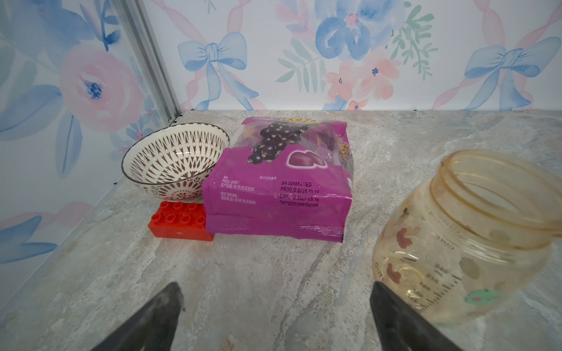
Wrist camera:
three-part fingertip move to the purple snack packet at pixel <278, 183> (millimetres; use signs: + is right and down and forward) = [1, -8, 86]
claw alignment to the jar at pixel <471, 230> (millimetres; count right and down as positive) = [98, -21]
forward gap from the gripper tips along the gripper's axis to the jar at pixel <471, 230> (millimetres) = 15
